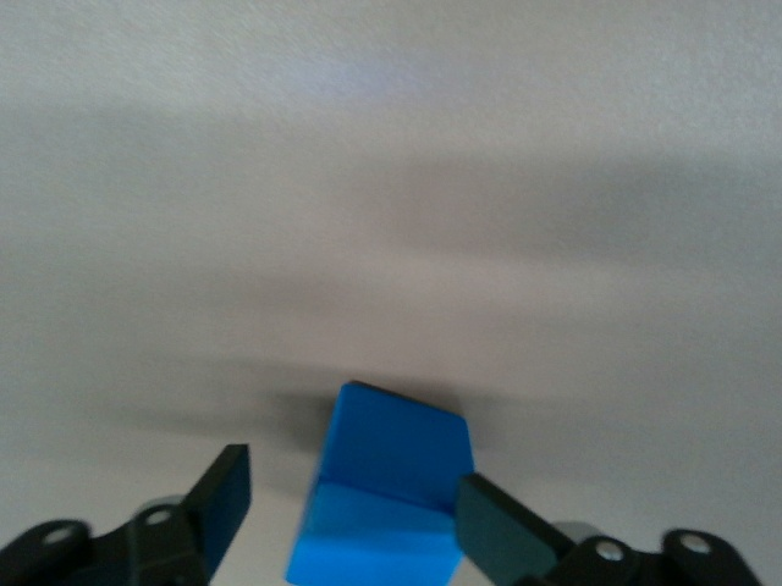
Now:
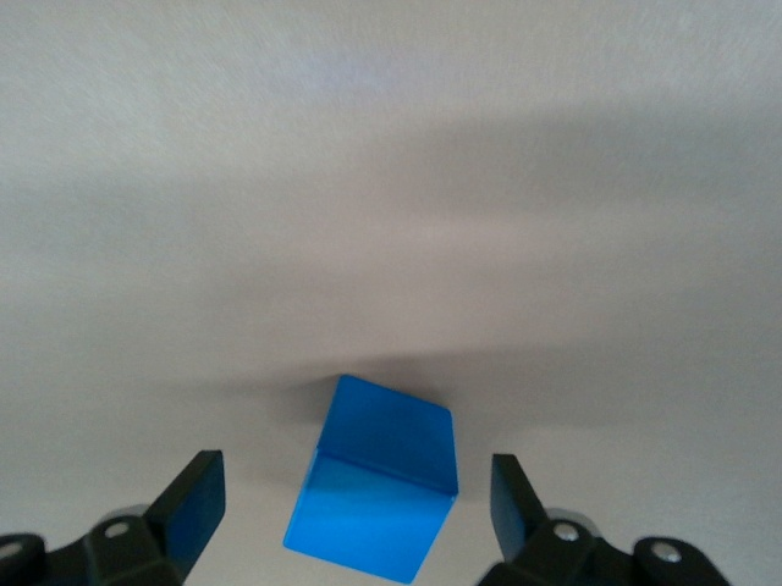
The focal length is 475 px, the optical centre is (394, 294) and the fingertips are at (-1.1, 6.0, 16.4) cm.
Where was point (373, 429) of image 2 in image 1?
[378, 446]
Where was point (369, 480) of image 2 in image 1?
[380, 506]
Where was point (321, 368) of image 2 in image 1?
[325, 376]
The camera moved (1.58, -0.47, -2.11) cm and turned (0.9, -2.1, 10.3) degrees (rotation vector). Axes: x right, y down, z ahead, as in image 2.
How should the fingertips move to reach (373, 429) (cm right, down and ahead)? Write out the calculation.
Match in image 1: (378, 446)
Lens distortion: small
With the camera's turn undone = (378, 446) rotated by (-0.9, 2.1, -10.3) degrees = (424, 453)
Shift in x = 424 − 373 = 51 px
Pixels from centre = 424 − 394 = 30 px
Depth = (focal length × move right − pixels from centre × move ahead) ÷ shift = (475 × 1.58 − 30 × (-2.11)) ÷ 51 = (750.5 − (-63.3)) ÷ 51 = 813.8 ÷ 51 = 16.0 cm
Right of the camera = (x − centre x) × depth ÷ focal length = (373 − 394) × 16.0 ÷ 475 = -0.7 cm
Down from the camera = (y − centre y) × depth ÷ focal length = (429 − 294) × 16.0 ÷ 475 = 4.5 cm
Offset = (right, down, depth) − fingertips = (-0.7, 4.5, 16.0) − (-1.1, 6.0, 16.4) = (0.4, -1.5, -0.4) cm
Would closing now pinch that exact spot? maybe
